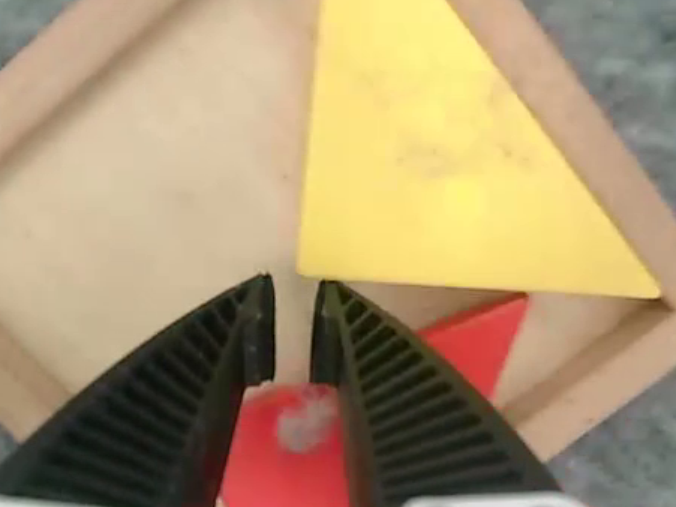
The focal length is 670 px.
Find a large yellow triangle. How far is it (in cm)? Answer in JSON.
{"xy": [420, 162], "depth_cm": 12.0}
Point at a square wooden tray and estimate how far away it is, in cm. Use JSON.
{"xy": [47, 71], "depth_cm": 11.5}
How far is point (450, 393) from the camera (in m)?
0.094
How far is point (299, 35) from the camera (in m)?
0.120
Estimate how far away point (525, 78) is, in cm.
11.8
